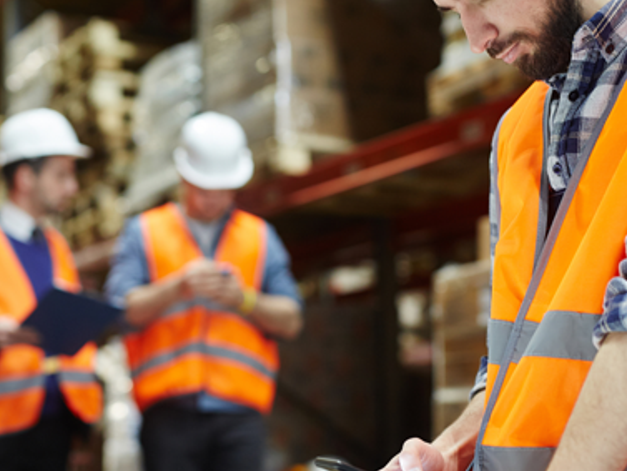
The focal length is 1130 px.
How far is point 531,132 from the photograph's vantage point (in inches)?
70.9

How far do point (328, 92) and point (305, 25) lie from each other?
34cm

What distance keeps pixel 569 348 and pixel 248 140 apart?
4278mm

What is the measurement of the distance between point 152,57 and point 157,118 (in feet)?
2.92

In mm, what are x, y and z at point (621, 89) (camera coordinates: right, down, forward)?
(424, -202, 1566)

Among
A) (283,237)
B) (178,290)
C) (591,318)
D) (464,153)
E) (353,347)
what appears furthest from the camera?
(283,237)

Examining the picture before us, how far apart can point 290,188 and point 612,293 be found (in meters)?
4.52

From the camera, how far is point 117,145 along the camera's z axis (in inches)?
285

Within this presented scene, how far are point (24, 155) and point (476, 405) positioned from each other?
9.62ft

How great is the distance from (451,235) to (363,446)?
5.56ft

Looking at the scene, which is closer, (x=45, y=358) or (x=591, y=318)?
(x=591, y=318)

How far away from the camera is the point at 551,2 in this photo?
65.3 inches

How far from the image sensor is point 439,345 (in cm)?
484

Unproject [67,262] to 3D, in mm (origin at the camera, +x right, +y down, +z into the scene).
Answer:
(-1002, 108, 4580)

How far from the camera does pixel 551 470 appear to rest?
1413mm

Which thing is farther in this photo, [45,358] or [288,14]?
[288,14]

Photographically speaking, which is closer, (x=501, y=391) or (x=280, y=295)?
(x=501, y=391)

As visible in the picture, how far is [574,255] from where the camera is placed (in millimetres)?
1547

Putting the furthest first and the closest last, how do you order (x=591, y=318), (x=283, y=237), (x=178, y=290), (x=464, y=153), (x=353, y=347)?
(x=283, y=237)
(x=353, y=347)
(x=464, y=153)
(x=178, y=290)
(x=591, y=318)

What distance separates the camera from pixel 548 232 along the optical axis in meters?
1.66

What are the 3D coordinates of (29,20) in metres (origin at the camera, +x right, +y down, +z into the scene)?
(-2.30, -1.73, 9.12)

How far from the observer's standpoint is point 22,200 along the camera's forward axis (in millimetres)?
4437

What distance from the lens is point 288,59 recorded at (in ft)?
17.8
